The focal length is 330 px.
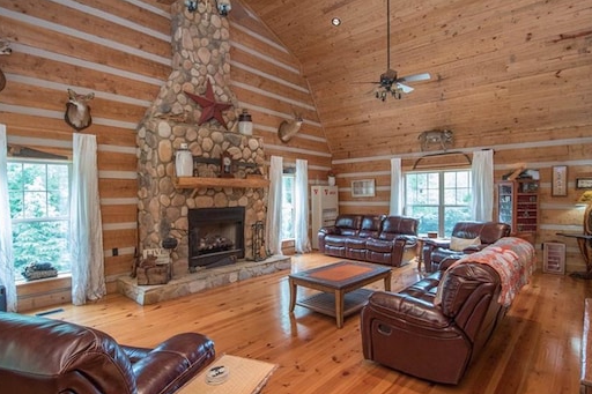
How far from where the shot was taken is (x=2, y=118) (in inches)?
157

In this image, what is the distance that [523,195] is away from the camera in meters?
6.21

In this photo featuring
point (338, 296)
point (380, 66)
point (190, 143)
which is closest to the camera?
point (338, 296)

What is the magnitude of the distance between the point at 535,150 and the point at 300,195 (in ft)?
15.8

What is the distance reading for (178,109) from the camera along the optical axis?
5.31 metres

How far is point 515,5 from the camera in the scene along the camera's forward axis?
470 centimetres

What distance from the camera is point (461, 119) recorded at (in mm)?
6715

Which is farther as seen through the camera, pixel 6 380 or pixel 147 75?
pixel 147 75

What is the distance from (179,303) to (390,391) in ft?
9.91

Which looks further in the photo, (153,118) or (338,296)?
(153,118)

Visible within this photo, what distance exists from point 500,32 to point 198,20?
4833mm

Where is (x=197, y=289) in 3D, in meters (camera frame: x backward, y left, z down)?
(-5.02, 1.47, 1.37)

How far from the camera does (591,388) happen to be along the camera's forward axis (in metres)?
1.16

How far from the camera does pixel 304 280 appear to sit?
4031mm

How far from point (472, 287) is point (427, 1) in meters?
4.57

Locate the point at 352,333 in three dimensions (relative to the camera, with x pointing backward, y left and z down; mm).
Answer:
(-3624, -606, 1463)

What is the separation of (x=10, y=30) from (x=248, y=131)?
3397mm

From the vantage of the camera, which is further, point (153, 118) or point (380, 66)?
point (380, 66)

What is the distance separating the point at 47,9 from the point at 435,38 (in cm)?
569

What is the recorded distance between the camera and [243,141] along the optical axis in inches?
238

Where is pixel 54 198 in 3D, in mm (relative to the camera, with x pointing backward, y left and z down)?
(-4578, 3284, 11)

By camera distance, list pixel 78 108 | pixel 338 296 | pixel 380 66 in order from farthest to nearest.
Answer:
1. pixel 380 66
2. pixel 78 108
3. pixel 338 296

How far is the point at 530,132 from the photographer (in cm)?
625
